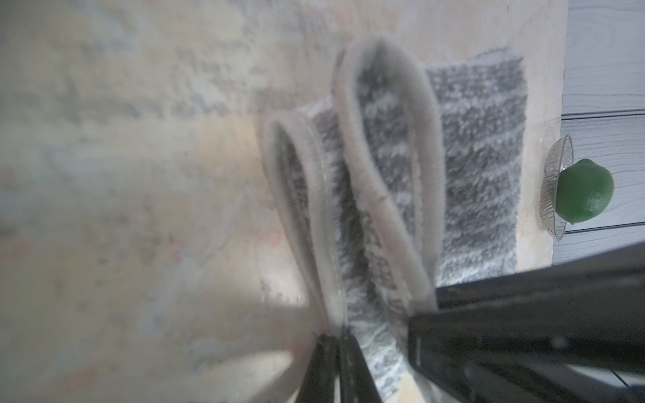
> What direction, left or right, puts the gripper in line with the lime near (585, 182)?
right
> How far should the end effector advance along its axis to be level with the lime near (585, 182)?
approximately 23.7 centimetres
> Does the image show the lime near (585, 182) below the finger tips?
no
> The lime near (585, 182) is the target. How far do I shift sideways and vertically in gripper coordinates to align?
right by 36.8 centimetres and down by 2.6 centimetres
